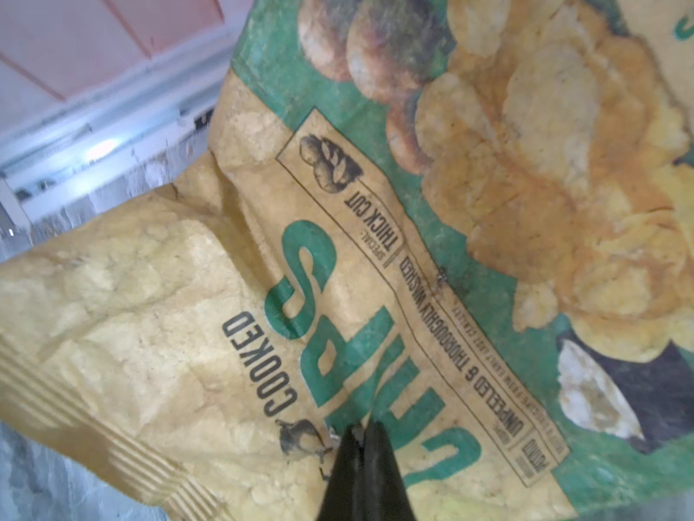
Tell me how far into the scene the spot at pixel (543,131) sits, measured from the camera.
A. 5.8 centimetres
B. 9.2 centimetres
B
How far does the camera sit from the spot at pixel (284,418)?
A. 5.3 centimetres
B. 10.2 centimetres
B
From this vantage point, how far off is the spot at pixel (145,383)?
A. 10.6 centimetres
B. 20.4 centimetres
A
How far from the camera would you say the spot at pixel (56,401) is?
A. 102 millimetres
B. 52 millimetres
A
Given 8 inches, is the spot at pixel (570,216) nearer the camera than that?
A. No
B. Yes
B
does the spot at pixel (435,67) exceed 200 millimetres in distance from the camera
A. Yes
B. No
B
